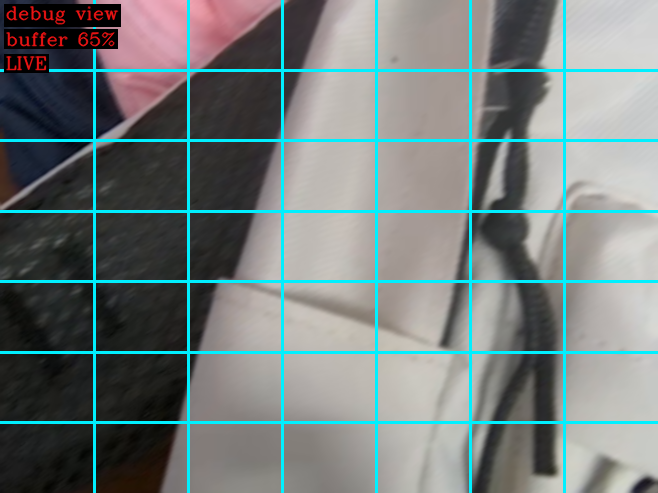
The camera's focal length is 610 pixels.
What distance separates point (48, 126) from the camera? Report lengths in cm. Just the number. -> 17.9
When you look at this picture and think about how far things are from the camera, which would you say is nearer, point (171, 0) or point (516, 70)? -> point (516, 70)
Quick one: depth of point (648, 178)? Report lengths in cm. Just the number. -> 14.8
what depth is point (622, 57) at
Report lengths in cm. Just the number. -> 14.2
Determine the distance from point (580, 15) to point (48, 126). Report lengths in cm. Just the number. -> 14.8
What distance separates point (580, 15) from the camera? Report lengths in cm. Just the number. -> 13.8
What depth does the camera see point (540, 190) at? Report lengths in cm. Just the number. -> 13.9
